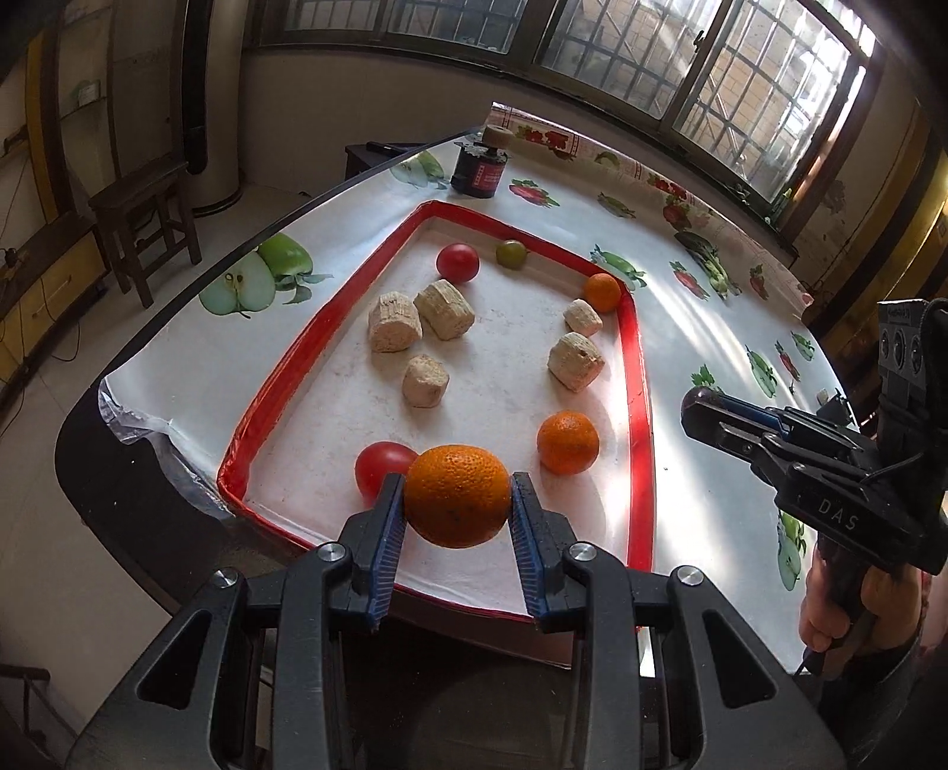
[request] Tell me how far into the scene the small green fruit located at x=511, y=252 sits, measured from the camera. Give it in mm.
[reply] ~305 millimeters
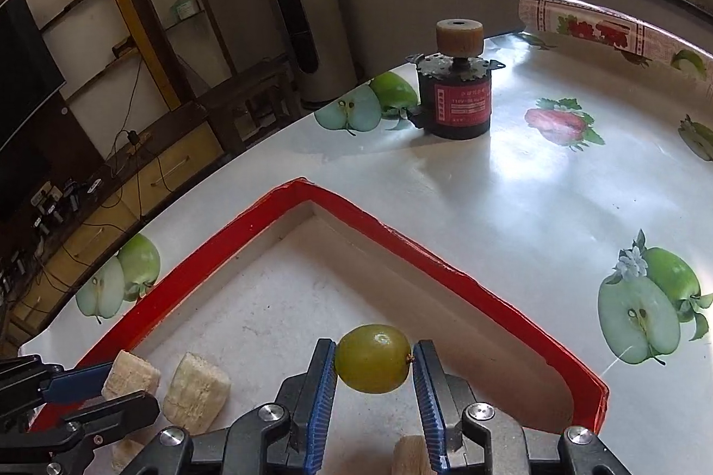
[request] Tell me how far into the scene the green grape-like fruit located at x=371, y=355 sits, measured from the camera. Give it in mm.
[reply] ~109 millimeters
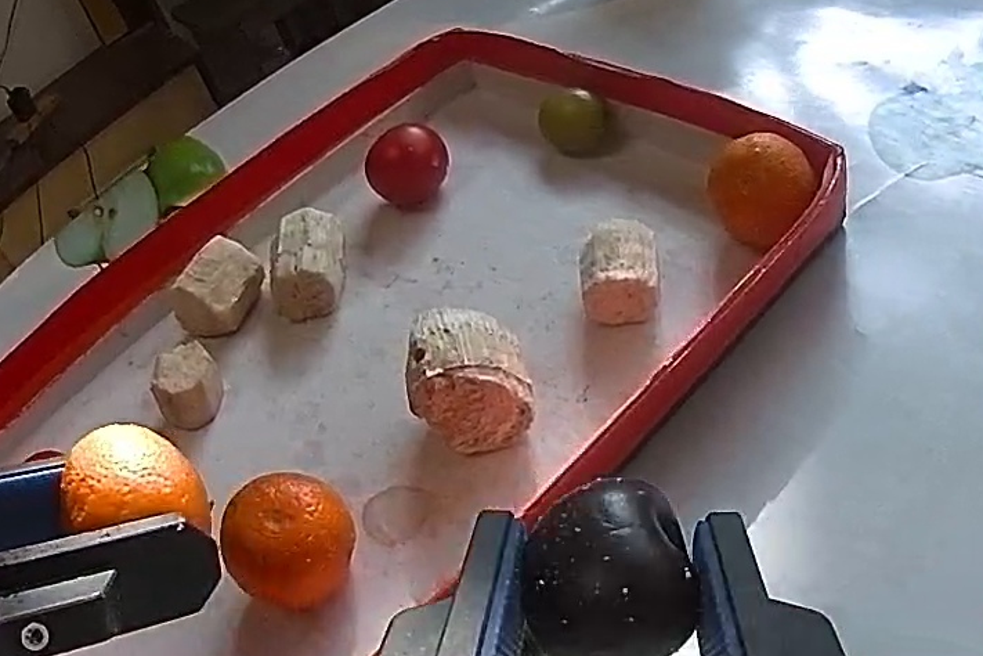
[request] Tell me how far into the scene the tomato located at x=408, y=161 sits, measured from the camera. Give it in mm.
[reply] ~309 millimeters
